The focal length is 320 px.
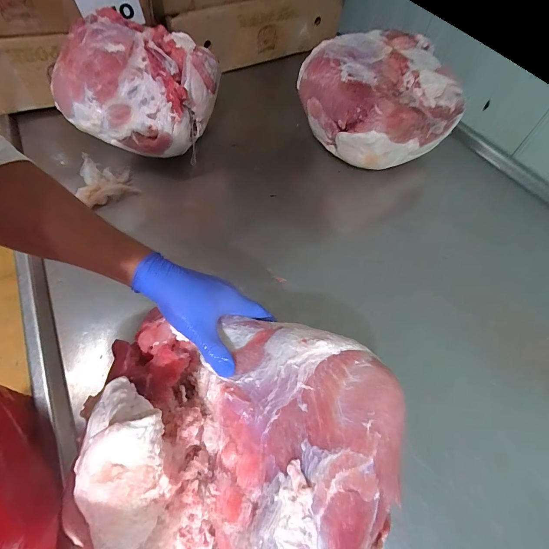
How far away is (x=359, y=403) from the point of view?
317mm

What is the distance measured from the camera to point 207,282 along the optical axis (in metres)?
0.371

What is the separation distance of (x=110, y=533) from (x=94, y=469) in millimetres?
55

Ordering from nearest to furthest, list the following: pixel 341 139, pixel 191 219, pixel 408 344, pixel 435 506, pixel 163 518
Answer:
pixel 163 518, pixel 435 506, pixel 341 139, pixel 191 219, pixel 408 344

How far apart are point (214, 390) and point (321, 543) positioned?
0.518 feet

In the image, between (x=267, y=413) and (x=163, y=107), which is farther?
(x=163, y=107)

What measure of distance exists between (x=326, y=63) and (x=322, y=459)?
28.67 inches

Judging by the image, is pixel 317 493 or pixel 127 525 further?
pixel 317 493

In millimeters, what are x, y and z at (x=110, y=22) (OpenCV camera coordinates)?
(-354, -542, 682)

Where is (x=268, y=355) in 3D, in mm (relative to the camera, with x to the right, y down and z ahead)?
(-7, 89, 349)

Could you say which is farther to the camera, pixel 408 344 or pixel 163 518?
pixel 408 344

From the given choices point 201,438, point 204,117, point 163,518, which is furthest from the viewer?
point 204,117

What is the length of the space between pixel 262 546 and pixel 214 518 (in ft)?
0.160

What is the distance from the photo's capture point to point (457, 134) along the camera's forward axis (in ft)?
2.475

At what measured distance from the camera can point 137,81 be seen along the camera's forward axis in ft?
2.194

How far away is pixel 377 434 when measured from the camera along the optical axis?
0.303 meters

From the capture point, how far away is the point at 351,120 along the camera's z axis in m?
0.646

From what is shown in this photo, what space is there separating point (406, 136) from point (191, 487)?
0.711 m

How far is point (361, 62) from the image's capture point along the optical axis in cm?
68.1

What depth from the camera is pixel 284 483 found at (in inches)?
10.84

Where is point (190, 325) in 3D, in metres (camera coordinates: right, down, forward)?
(-0.092, 0.056, 0.348)

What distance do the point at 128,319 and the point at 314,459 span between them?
420mm

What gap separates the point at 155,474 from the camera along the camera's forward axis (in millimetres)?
255
